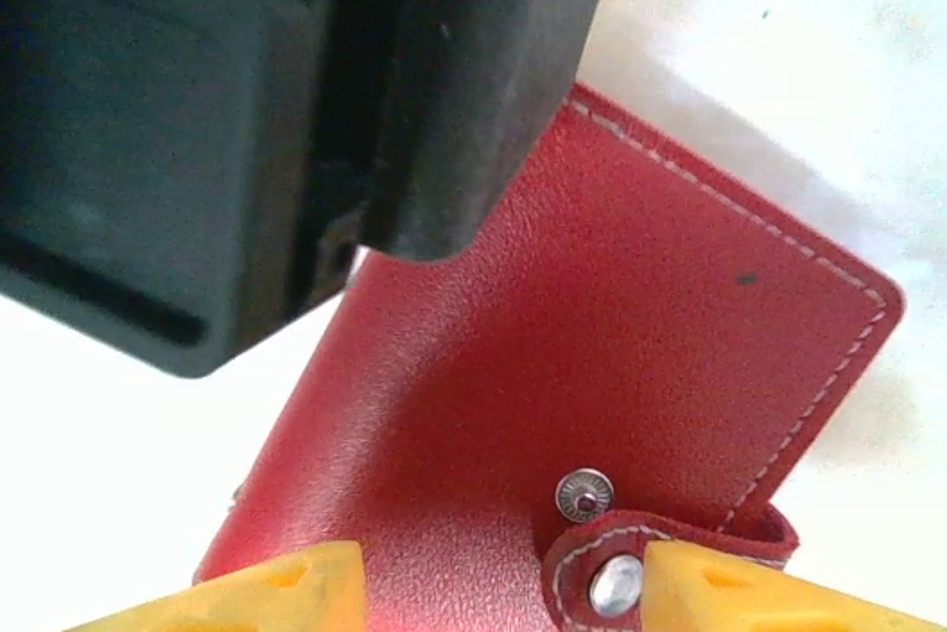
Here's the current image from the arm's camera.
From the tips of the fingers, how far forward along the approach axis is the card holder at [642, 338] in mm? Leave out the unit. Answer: 24
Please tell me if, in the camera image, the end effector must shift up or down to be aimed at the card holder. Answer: up
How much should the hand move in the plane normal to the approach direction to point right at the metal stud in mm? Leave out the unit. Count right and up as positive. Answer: (12, 0)
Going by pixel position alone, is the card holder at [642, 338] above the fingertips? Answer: yes
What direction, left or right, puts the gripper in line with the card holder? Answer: right
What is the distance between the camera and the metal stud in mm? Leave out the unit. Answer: 107
